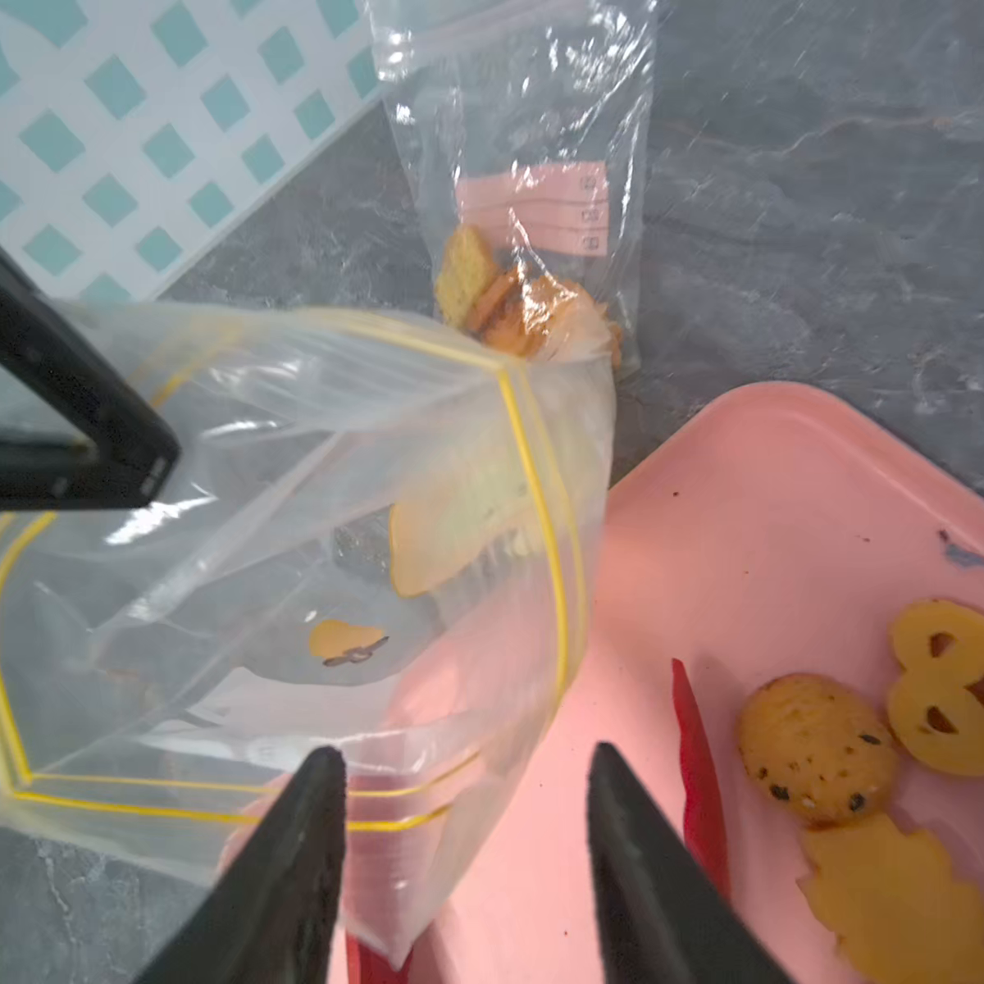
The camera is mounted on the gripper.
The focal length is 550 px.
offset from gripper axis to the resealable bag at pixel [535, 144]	Right: 27 millimetres, then up: 101 millimetres
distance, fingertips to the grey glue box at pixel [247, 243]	Not visible
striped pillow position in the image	Not in the image
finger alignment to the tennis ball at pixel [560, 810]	Not in the image
